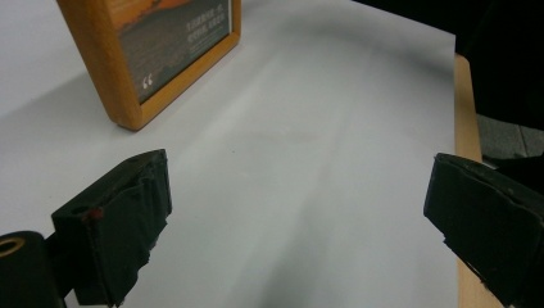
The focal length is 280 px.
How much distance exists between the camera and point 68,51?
0.25m

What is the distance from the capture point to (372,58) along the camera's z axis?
0.34 meters

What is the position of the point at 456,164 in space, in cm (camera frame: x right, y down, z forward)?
(5.3, 0.3, 8.0)

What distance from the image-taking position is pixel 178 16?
0.681 feet

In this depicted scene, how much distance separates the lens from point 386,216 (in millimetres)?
189

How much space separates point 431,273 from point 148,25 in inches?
9.41

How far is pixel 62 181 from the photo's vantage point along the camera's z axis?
16.8 centimetres

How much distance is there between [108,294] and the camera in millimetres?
62

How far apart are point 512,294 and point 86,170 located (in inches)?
8.15

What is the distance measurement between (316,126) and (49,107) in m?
0.21

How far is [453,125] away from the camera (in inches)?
10.76

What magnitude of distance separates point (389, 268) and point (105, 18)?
0.22 m

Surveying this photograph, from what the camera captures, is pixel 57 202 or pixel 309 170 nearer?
pixel 57 202

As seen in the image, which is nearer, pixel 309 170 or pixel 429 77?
pixel 309 170

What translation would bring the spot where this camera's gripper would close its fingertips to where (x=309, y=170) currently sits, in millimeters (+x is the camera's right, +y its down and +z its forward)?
(18, 4, 91)

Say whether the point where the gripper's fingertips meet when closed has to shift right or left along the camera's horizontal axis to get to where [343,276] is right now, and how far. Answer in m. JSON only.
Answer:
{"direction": "right", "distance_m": 0.031}

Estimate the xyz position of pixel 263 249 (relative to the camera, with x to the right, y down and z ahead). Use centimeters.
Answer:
(-0.5, 5.5, 16.1)

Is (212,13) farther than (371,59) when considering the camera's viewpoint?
No

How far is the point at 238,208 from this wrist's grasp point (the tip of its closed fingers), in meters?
0.07

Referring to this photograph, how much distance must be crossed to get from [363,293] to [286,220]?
59mm

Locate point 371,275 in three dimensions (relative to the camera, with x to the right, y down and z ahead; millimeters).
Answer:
(57, 70, 161)

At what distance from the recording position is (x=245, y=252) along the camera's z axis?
0.518 feet

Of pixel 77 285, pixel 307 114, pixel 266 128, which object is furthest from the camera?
pixel 307 114

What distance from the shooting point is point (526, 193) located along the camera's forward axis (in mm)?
66

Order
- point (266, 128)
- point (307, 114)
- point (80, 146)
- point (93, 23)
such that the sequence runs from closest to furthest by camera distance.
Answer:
point (93, 23) < point (80, 146) < point (266, 128) < point (307, 114)

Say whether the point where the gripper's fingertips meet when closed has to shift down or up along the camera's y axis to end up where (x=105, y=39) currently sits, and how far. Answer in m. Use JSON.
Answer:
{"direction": "up", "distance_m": 0.073}

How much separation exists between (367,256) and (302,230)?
0.138 ft
